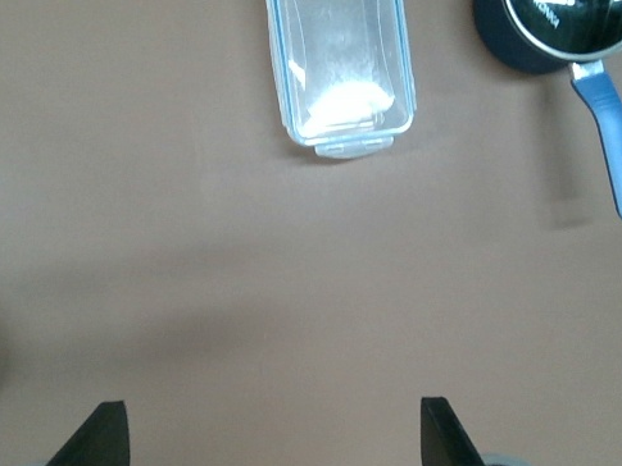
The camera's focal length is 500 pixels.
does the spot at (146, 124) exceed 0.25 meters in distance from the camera Yes.
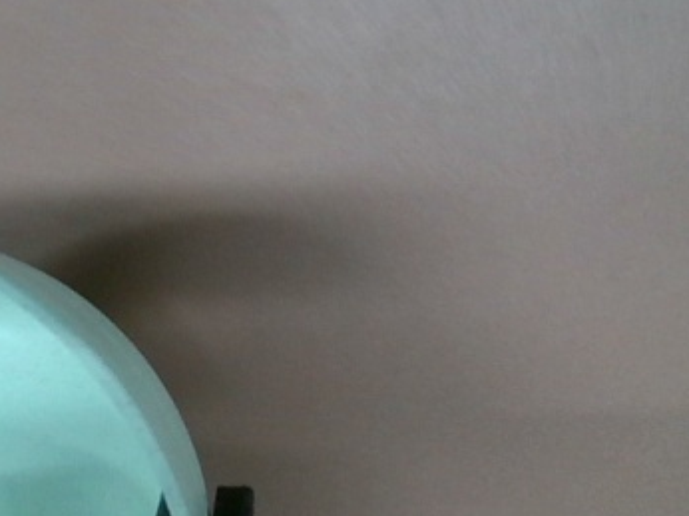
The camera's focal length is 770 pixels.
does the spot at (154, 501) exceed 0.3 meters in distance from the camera No.
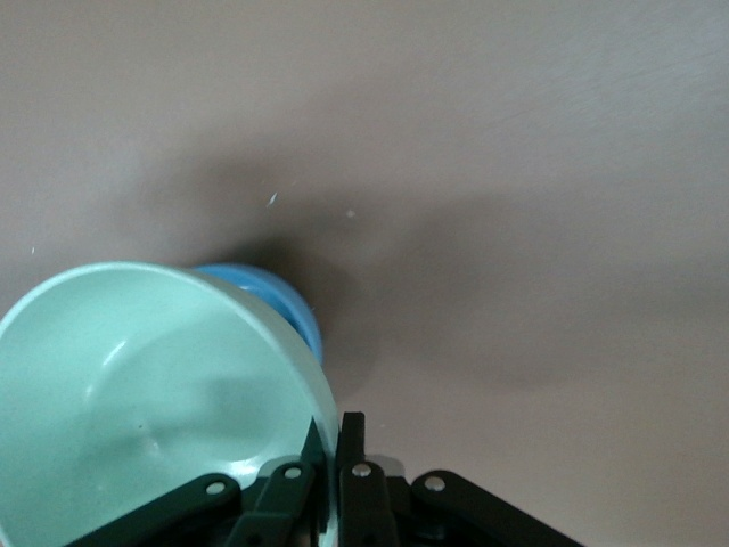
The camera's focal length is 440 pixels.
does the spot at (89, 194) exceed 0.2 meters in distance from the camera Yes.
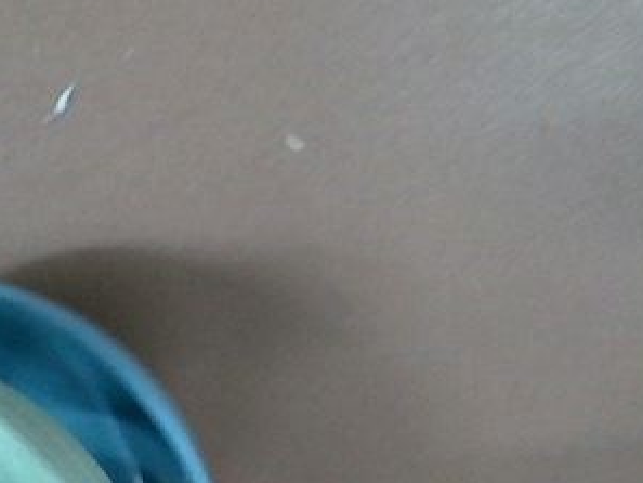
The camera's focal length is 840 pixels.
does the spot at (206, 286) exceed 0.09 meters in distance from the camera Yes.
